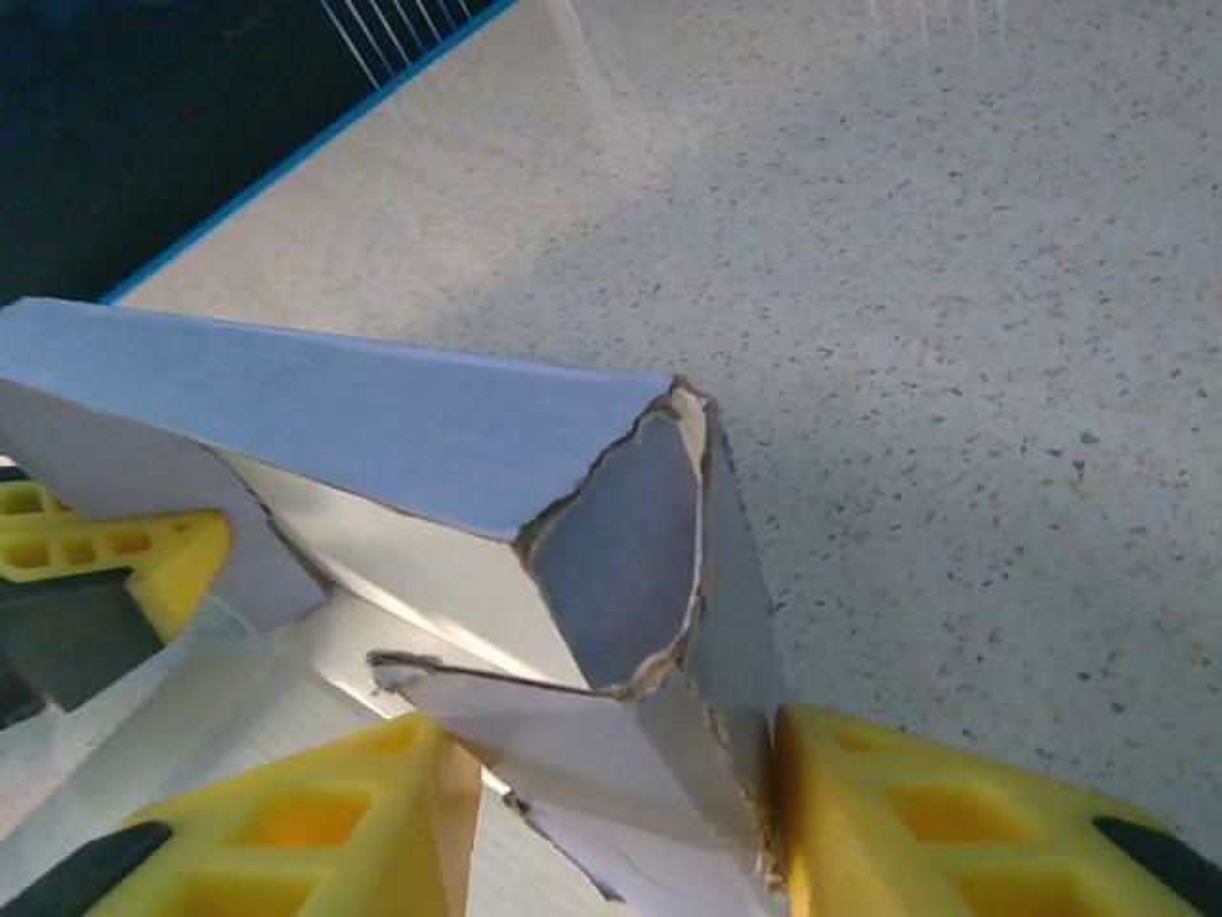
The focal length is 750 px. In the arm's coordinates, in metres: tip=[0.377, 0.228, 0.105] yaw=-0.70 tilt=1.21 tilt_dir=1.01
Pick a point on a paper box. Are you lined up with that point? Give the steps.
Paper box: pixel (545, 514)
Spot straight below the gripper: (624, 743)
Offset right in the picture: about 0.008 m, after correcting for the viewing angle (in raw pixels, the point is left of the landing spot)
Offset up in the picture: about 0.004 m
Picture right, in the arm's axes = (cos(yaw), sin(yaw)) = (cos(-0.70), sin(-0.70)) = (0.765, -0.644)
Picture up, in the arm's axes = (-sin(yaw), cos(yaw)) = (0.644, 0.765)
Move = offset right * picture right + offset up * picture up = 0.008 * (0.765, -0.644) + 0.004 * (0.644, 0.765) = (0.009, -0.002) m
Target = tip + move = (0.377, 0.228) + (0.009, -0.002) = (0.386, 0.226) m
Distance to move = sqrt(0.009^2 + (-0.002)^2) = 0.009 m
Lined up (within 0.02 m)? 0.009 < 0.02, so yes
